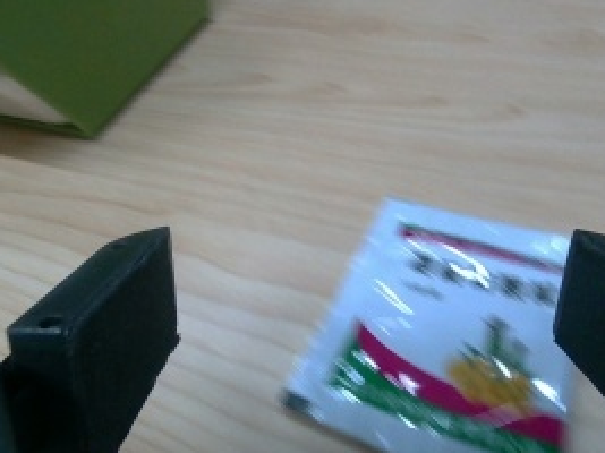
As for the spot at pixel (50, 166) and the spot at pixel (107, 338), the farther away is the spot at pixel (50, 166).
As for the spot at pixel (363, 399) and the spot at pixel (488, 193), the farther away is the spot at pixel (488, 193).
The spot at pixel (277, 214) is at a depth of 7 inches.
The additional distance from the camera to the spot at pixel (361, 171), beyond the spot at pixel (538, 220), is 1 inch.
